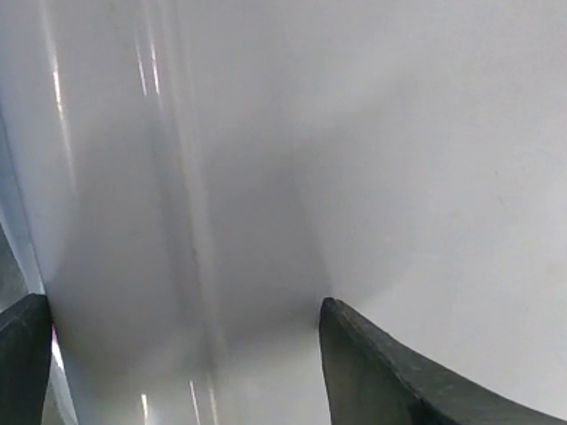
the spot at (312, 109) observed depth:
14.3 cm.
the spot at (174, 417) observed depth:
13.5 cm.
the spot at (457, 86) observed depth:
15.9 cm.
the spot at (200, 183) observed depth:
13.4 cm.
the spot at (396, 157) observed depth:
15.3 cm.
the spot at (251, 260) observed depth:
14.0 cm.
